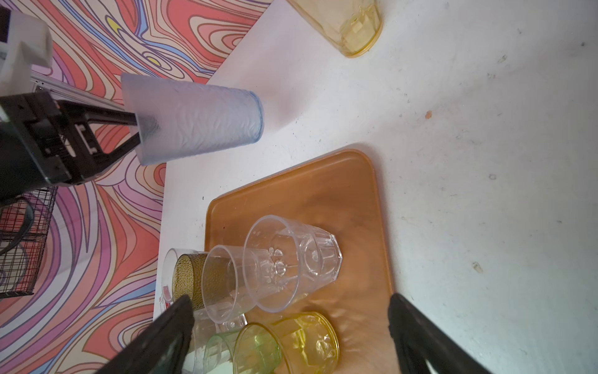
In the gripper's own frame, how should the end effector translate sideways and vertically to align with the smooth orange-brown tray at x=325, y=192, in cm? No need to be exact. Move 5 cm right and 5 cm down.
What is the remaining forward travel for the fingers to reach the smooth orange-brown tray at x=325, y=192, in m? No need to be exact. About 0.18 m along the axis.
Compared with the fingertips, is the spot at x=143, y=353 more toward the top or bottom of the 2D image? The spot at x=143, y=353 is nearer the bottom of the 2D image than the fingertips.
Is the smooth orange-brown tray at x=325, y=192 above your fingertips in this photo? Yes.
